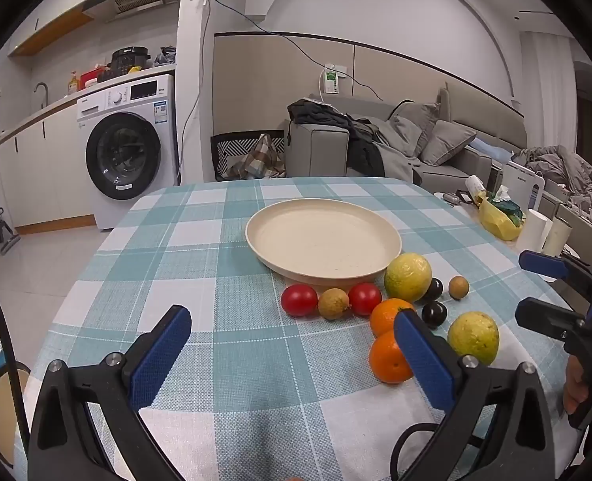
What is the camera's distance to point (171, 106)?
4.142 feet

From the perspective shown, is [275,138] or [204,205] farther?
[275,138]

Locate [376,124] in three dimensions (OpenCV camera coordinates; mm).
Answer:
(534, -759, 1409)

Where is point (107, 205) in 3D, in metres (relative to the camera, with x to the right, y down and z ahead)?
(-1.366, -0.248, 1.359)

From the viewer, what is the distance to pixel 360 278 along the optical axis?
0.248m

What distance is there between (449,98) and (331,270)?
2.458 metres

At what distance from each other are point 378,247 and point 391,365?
20.8 cm

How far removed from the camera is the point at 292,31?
4.977 ft

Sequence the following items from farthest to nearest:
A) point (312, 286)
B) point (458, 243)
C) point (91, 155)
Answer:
point (91, 155) > point (458, 243) > point (312, 286)

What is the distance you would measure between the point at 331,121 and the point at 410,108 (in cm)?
75.5

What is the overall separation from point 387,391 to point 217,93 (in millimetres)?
2354

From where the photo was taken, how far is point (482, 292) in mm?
242

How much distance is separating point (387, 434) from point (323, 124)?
131.5 centimetres

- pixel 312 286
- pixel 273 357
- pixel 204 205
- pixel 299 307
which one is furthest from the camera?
pixel 204 205

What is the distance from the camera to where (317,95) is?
68.85 inches

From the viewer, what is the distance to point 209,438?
0.121 meters

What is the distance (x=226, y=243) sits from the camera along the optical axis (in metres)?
0.347

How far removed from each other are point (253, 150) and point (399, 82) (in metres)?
1.528

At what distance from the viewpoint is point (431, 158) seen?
4.635 ft

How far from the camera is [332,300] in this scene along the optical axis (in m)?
0.220

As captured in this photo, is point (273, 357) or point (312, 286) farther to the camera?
point (312, 286)

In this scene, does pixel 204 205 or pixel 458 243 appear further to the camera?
pixel 204 205

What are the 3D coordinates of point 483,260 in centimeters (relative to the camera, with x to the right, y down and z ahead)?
(30.3, 3.2, 30.6)
